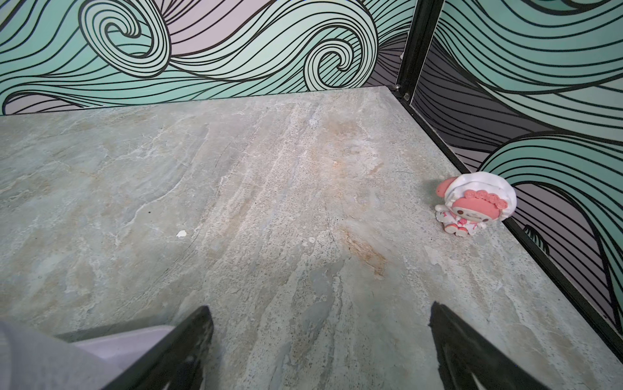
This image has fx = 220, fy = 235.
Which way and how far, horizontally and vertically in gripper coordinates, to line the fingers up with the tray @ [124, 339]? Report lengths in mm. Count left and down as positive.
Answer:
+132, +63
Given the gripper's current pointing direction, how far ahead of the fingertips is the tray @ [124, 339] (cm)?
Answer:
3.1
